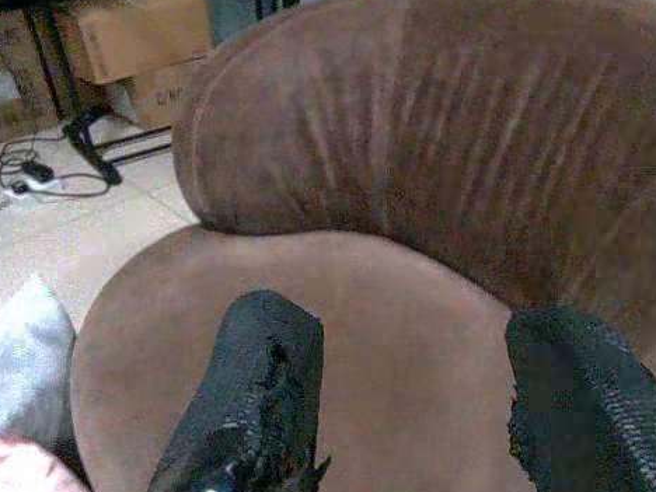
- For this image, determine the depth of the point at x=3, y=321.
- around 71.2 cm
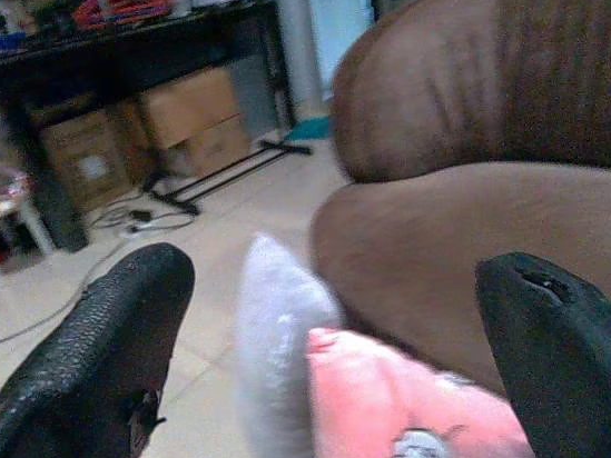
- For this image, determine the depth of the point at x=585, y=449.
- around 6.6 cm
